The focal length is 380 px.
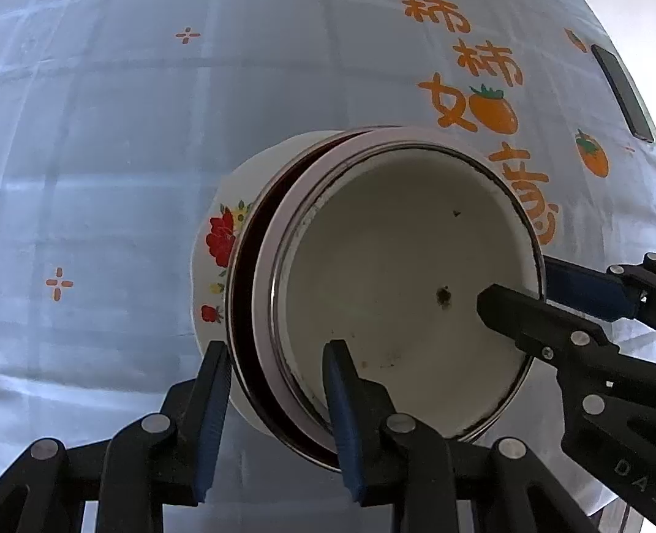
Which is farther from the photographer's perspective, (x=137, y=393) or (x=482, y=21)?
(x=482, y=21)

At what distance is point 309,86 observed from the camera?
0.262 metres

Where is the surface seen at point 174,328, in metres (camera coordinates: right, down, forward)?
(-0.090, 0.037, 0.206)

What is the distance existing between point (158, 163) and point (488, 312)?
0.213 m

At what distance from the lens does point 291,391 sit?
0.109 m

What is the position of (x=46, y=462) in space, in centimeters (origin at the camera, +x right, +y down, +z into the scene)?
(-5.6, 4.2, 5.4)

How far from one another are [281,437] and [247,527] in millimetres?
136

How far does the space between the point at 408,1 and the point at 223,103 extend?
23.8 centimetres

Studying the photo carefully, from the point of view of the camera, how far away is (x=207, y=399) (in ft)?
0.285

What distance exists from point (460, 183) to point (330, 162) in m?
0.057

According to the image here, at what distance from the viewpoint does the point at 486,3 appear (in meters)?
0.351

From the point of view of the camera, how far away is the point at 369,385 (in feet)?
0.325

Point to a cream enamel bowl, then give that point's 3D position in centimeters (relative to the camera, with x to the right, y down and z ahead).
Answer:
(392, 274), at (2.8, 0.3, 16.1)

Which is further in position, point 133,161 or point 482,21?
point 482,21

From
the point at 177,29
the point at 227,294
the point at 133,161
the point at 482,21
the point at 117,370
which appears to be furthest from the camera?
the point at 482,21

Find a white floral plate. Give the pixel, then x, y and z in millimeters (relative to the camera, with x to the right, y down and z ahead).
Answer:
(218, 231), at (-54, -18, 182)

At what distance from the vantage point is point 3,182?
19.4cm

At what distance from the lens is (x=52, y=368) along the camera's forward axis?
0.182 m

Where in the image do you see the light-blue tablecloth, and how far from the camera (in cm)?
[117, 108], 22.5 cm

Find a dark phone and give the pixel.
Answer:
[623,90]

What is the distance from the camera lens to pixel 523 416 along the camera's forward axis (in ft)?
0.807
